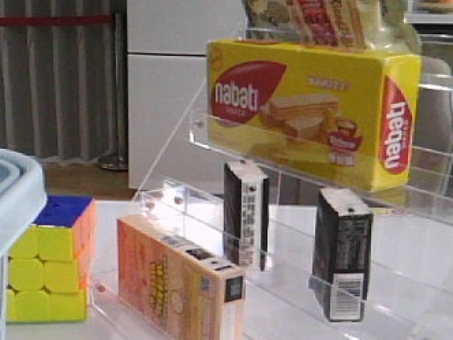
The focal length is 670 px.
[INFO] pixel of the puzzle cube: (51, 262)
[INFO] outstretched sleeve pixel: Can't see any outstretched sleeve.
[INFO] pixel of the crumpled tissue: No crumpled tissue in this image.
